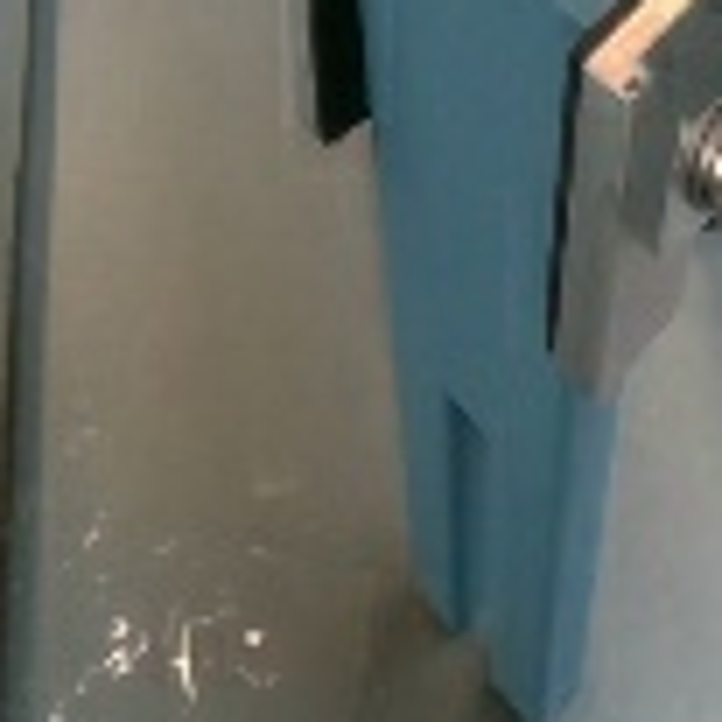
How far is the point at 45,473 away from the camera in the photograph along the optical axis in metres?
0.267

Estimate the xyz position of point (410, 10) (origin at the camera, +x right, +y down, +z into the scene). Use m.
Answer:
(0.006, -0.034, 0.142)

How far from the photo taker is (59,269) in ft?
0.960

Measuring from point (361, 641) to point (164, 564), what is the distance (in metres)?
0.048

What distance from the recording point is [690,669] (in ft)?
0.769

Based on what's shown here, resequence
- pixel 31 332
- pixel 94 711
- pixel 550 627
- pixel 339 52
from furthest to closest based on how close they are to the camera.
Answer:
pixel 31 332 > pixel 94 711 > pixel 550 627 > pixel 339 52

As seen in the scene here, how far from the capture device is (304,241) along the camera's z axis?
0.291m

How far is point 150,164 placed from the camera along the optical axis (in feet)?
1.004

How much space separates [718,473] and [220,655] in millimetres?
120

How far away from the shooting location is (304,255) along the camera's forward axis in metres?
0.289

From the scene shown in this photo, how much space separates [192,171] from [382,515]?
96 millimetres

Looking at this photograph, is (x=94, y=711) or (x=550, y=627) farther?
(x=94, y=711)

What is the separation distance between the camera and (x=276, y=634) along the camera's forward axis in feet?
0.806

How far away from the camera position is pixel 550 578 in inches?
7.57

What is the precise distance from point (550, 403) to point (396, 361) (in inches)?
1.65

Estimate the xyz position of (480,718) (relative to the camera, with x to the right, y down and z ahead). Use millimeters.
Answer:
(26, 58, 234)

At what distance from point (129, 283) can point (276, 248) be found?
0.039 metres

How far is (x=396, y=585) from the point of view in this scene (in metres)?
0.248

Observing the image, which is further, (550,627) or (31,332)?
(31,332)

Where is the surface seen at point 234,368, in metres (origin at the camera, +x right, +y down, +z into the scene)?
(-0.031, 0.001, 0.276)

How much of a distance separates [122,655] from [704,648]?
12.9cm

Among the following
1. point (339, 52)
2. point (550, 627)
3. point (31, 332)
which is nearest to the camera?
point (339, 52)

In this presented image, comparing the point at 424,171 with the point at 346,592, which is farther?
the point at 346,592
